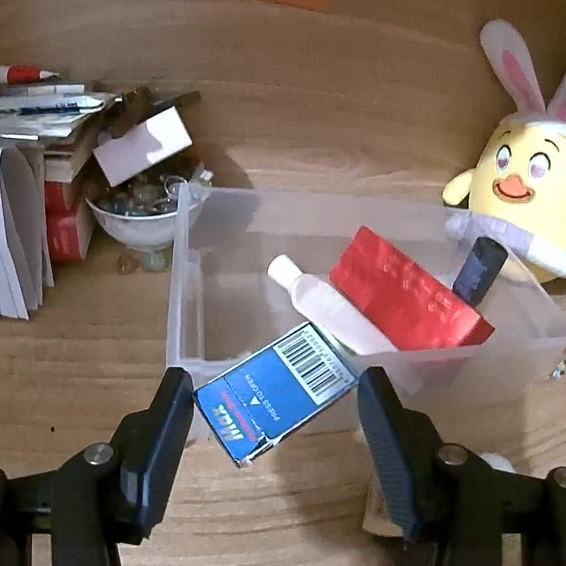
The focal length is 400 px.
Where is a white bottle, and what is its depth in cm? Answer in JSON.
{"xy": [315, 297], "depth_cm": 29.7}
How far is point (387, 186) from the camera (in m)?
0.436
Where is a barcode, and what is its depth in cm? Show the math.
Pixel: (304, 350)
Edges: (291, 334), (338, 394)
Size in pixels = √((338 − 291)² + (394 − 334)²) = 76 px
Physical size ≈ 2.5 cm
Depth = focal length × physical size / size in pixels = 400 × 2.5 / 76 = 13.2 cm
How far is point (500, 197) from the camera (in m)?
0.347
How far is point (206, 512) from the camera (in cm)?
17.9
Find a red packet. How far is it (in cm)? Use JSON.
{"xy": [413, 309], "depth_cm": 27.1}
